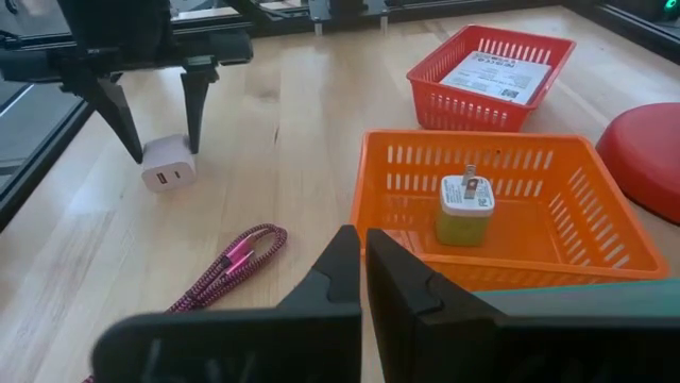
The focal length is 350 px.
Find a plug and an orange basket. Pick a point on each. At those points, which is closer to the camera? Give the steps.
Plug: pixel (168, 173), depth ~ 30.4 cm
Orange basket: pixel (567, 238), depth ~ 23.8 cm
Depths: 23.8 < 30.4
Closer: orange basket
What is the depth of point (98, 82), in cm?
26.6
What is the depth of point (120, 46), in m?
0.247
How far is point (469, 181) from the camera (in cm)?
22.9
